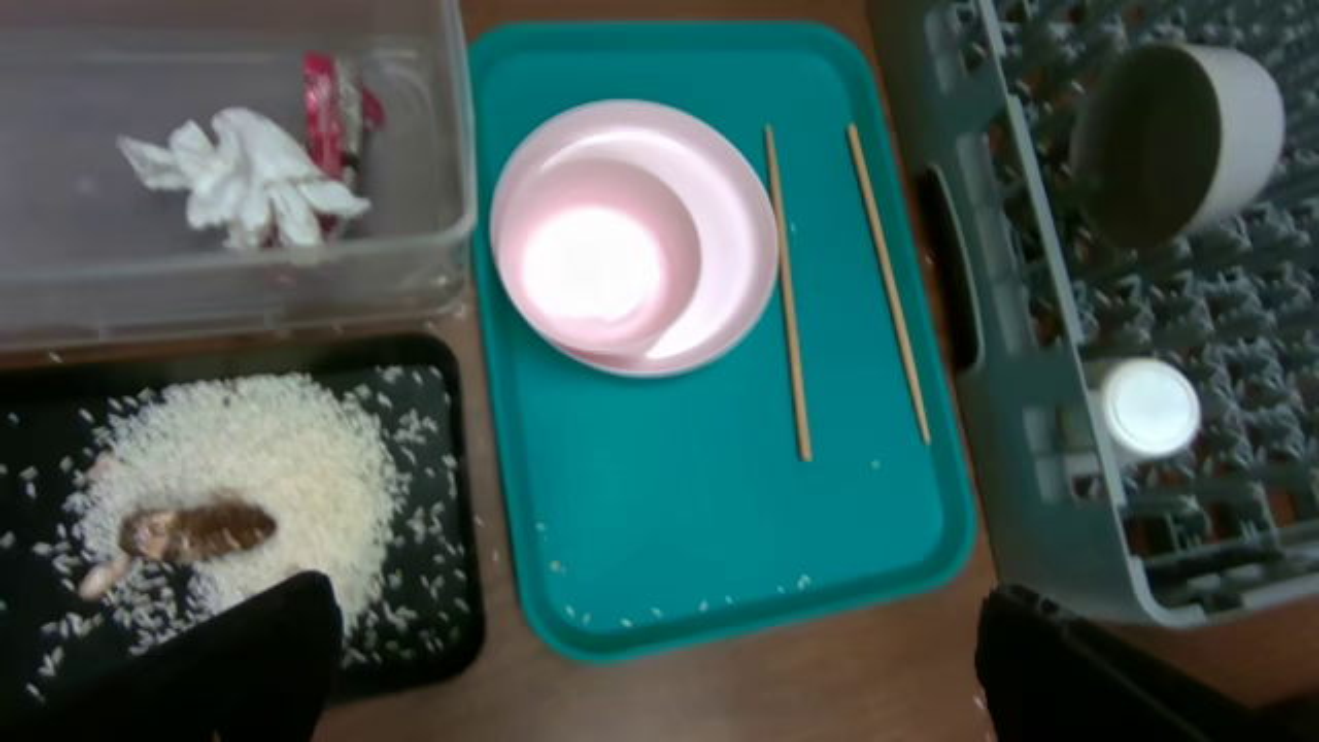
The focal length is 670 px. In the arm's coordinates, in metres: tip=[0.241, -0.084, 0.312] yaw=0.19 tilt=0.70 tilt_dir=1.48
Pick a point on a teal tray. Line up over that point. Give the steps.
Teal tray: pixel (693, 538)
Spot straight below the gripper: (536, 539)
Offset right in the picture ≈ 0.097 m
Offset up in the picture ≈ 0.001 m
Picture right, in the arm's axes = (cos(yaw), sin(yaw)) = (cos(0.19), sin(0.19)) = (0.982, 0.189)
Picture up, in the arm's axes = (-sin(yaw), cos(yaw)) = (-0.189, 0.982)
Move = offset right * picture right + offset up * picture up = 0.097 * (0.982, 0.189) + 0.001 * (-0.189, 0.982) = (0.095, 0.019) m
Target = tip + move = (0.241, -0.084) + (0.095, 0.019) = (0.336, -0.065) m
Distance to move = sqrt(0.095^2 + 0.019^2) = 0.097 m
Lined up before the move (within 0.02 m)? 0.097 >= 0.02, so no
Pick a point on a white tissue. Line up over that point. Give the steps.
White tissue: pixel (262, 192)
Spot straight below the gripper: (536, 539)
Offset right in the picture ≈ -0.156 m
Offset up in the picture ≈ 0.180 m
Picture right, in the arm's axes = (cos(yaw), sin(yaw)) = (cos(0.19), sin(0.19)) = (0.982, 0.189)
Picture up, in the arm's axes = (-sin(yaw), cos(yaw)) = (-0.189, 0.982)
Move = offset right * picture right + offset up * picture up = -0.156 * (0.982, 0.189) + 0.180 * (-0.189, 0.982) = (-0.187, 0.147) m
Target = tip + move = (0.241, -0.084) + (-0.187, 0.147) = (0.054, 0.063) m
Distance to move = sqrt((-0.187)^2 + 0.147^2) = 0.238 m
Lined up before the move (within 0.02 m)? 0.238 >= 0.02, so no
